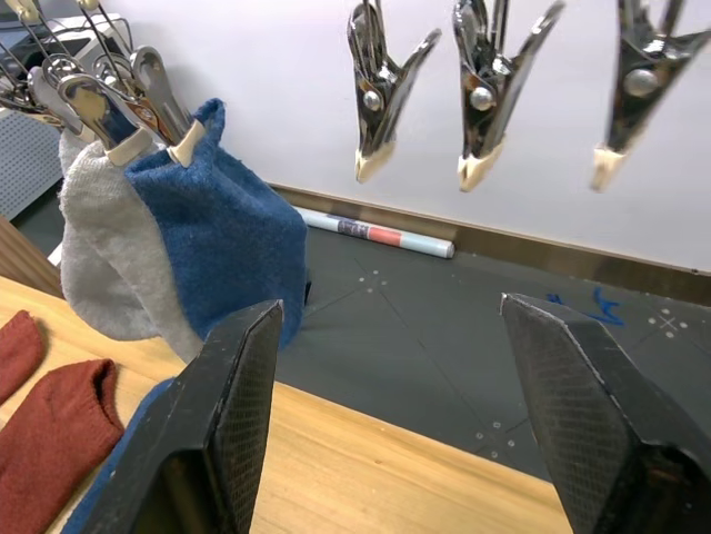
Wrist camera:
sensor-to-point (279,476) distance: 28.4cm
distance camera to point (144,172): 22.7cm
camera range to point (193,396): 6.5cm
measured depth of point (109,318): 30.8cm
point (234,354) camera distance: 7.3cm
